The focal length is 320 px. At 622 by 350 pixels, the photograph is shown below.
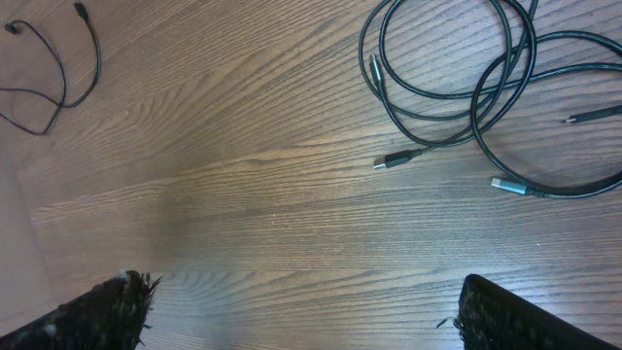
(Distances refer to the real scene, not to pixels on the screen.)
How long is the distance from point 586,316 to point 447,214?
0.145 m

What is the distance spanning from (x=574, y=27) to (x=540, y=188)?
13.1 cm

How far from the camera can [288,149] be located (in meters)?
0.388

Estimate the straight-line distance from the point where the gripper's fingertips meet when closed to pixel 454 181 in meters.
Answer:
0.260

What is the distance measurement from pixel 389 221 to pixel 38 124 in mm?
731

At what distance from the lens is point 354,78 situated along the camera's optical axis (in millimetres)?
334

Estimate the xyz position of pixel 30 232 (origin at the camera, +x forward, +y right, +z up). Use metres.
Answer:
(0.752, -0.668, -0.143)

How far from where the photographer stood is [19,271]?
730 millimetres

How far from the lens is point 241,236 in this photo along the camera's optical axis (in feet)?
1.479

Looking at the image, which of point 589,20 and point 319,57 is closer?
point 589,20

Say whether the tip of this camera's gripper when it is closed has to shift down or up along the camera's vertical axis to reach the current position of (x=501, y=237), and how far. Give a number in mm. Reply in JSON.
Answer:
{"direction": "down", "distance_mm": 27}

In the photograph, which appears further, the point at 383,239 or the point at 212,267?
the point at 212,267

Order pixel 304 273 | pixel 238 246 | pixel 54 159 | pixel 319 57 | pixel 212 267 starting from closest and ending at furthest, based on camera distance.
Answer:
pixel 319 57, pixel 304 273, pixel 238 246, pixel 212 267, pixel 54 159

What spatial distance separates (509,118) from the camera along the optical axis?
0.278m

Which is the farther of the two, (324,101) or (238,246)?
(238,246)

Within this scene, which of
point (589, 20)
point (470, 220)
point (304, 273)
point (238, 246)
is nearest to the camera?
point (589, 20)

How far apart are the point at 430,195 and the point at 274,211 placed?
7.67 inches

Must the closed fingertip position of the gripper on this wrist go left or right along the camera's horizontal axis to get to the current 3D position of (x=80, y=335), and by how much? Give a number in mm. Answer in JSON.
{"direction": "left", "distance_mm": 48}

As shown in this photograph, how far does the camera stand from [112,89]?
51.7cm

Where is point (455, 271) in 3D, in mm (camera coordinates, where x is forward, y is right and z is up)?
(326, 153, -102)

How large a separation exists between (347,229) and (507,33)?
0.811 ft

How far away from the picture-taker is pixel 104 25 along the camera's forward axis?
49.6 centimetres

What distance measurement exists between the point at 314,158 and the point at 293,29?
0.148 metres

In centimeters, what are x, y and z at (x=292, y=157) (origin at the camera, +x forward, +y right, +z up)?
(38.8, -2.0, 1.9)

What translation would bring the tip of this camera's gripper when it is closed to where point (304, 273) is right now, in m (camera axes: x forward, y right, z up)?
(0.319, -0.004, -0.097)

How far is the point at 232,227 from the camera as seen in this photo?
455 millimetres

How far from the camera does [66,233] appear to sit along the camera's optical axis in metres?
0.684
